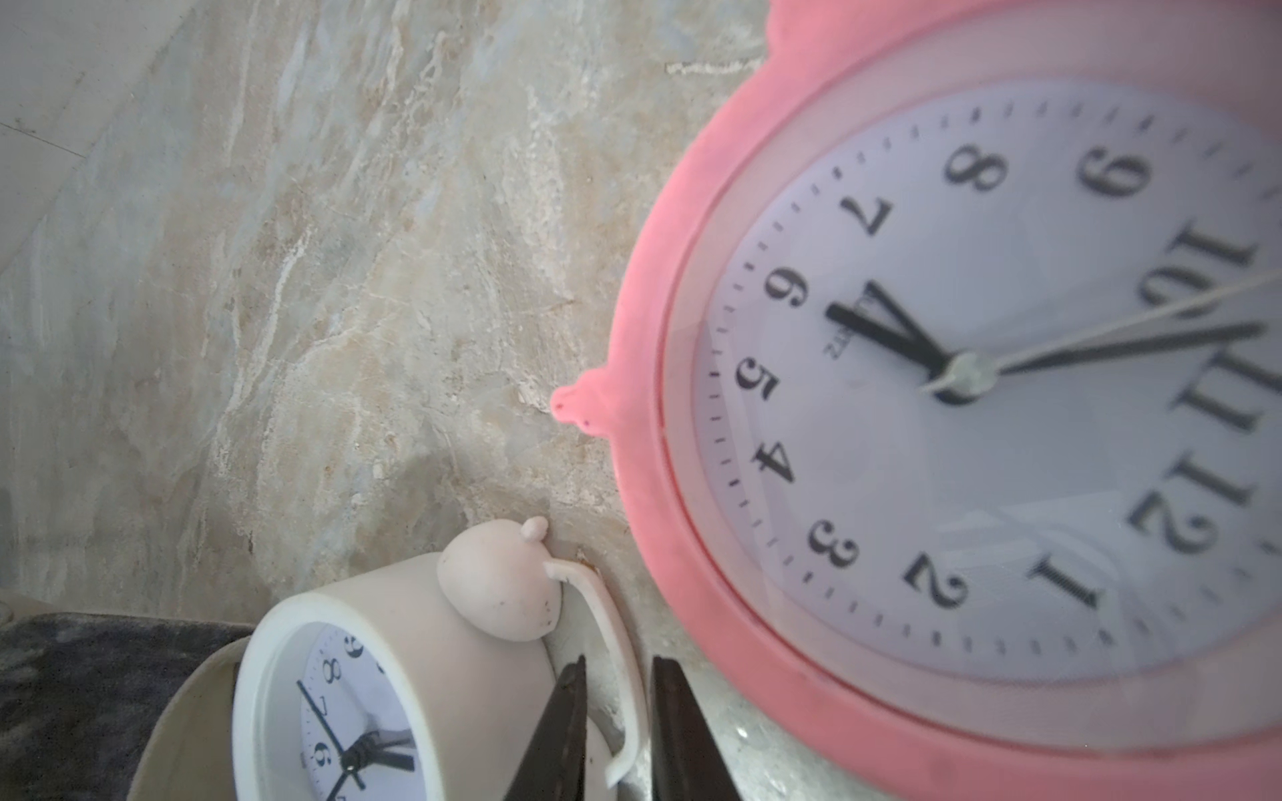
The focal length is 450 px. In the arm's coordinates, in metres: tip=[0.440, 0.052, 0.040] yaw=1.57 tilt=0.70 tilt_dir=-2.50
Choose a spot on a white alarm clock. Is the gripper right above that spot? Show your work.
White alarm clock: pixel (346, 693)
Spot straight below the gripper: (663, 642)
Offset right in the image ≈ -0.082 m
Offset up in the image ≈ -0.018 m
Image right, in the arm's axes = (cos(yaw), sin(yaw)) = (cos(1.57), sin(1.57)) = (0.001, 1.000)
Image up, in the arm's axes = (-sin(yaw), cos(yaw)) = (-1.000, 0.001)
Move = offset right × image right + offset up × image up = -0.082 × (0.001, 1.000) + (-0.018) × (-1.000, 0.001) = (0.018, -0.082) m
Target = tip + move = (0.440, 0.052) + (0.018, -0.082) = (0.458, -0.030) m
Length of the move = √(0.018² + (-0.082)²) = 0.084 m
Lined up (within 0.02 m)? 0.084 ≥ 0.02, so no
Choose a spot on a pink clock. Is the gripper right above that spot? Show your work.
Pink clock: pixel (971, 416)
Spot straight below the gripper: (663, 642)
Offset right in the image ≈ 0.061 m
Offset up in the image ≈ 0.049 m
Image right, in the arm's axes = (cos(yaw), sin(yaw)) = (cos(1.57), sin(1.57)) = (0.001, 1.000)
Image up, in the arm's axes = (-sin(yaw), cos(yaw)) = (-1.000, 0.001)
Move = offset right × image right + offset up × image up = 0.061 × (0.001, 1.000) + 0.049 × (-1.000, 0.001) = (-0.049, 0.061) m
Target = tip + move = (0.440, 0.052) + (-0.049, 0.061) = (0.391, 0.113) m
Length of the move = √((-0.049)² + 0.061²) = 0.078 m
Lined up (within 0.02 m)? 0.078 ≥ 0.02, so no
